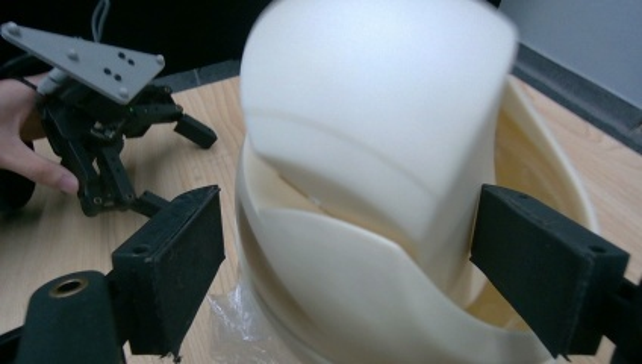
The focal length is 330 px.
[INFO] camera range to the point at column 612, row 79: 1.201 m
[INFO] measured depth of the point at column 56, row 37: 0.210 m
[INFO] closest to lens, the point at column 258, row 267 or the point at column 535, row 298: The point at column 535, row 298
[INFO] the point at column 230, row 149 or the point at column 262, row 261 nearer camera: The point at column 262, row 261
[INFO] the point at column 37, row 214 distance from lens: 0.309 m
